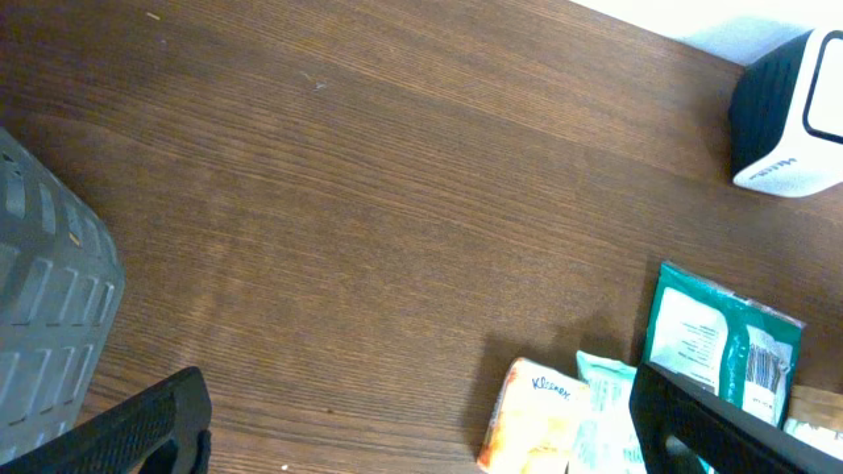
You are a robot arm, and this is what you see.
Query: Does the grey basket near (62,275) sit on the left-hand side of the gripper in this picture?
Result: Yes.
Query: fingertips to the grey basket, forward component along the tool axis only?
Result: 8.7 cm.
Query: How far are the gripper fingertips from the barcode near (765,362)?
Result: 37.9 cm.
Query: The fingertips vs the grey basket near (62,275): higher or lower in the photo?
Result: Lower.
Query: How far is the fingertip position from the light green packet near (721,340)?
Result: 34.9 cm.
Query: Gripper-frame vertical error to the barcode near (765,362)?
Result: Down: 16.9 cm.
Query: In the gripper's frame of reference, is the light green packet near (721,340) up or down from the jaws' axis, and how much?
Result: Down: 15.2 cm.
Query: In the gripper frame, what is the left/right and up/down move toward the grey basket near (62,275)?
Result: Left: 15.6 cm / down: 2.4 cm.
